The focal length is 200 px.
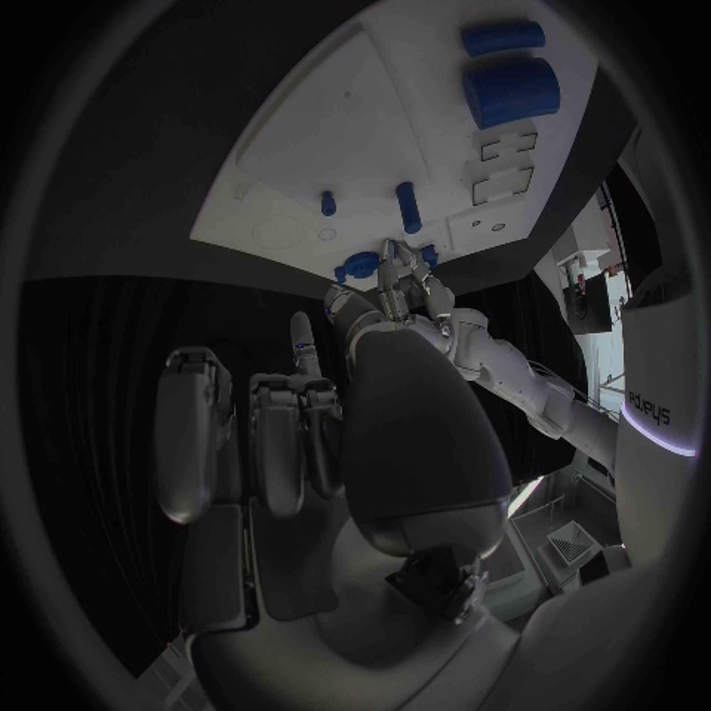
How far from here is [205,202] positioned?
133 mm

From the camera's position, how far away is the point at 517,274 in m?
0.532

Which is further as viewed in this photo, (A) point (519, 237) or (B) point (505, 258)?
(B) point (505, 258)

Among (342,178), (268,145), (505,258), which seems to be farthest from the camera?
(505,258)

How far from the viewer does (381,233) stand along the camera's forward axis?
251 mm

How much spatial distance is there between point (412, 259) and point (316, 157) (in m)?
0.213

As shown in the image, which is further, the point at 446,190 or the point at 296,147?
the point at 446,190

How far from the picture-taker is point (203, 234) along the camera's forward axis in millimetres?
166

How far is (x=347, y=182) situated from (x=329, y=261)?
163 millimetres

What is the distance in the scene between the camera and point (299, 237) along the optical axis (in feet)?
0.750

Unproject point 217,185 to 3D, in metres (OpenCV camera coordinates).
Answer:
(-0.111, -0.113, 0.122)

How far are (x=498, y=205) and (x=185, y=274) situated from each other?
0.434 metres

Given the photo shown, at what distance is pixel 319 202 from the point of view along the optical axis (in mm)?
162

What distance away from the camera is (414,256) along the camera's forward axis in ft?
0.954

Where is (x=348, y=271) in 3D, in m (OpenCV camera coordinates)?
(-0.003, -0.110, 0.321)

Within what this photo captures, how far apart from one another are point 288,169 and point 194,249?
0.158 m

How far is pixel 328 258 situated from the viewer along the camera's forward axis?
0.294 meters

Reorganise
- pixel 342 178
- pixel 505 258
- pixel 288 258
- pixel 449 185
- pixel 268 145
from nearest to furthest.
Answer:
pixel 268 145, pixel 342 178, pixel 449 185, pixel 288 258, pixel 505 258

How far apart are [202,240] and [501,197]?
1.187 feet

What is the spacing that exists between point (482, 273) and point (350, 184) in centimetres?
51.1

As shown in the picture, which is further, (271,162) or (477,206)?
(477,206)

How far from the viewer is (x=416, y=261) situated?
0.292 metres

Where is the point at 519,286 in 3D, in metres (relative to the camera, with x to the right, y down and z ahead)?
(1.199, -0.389, 1.092)
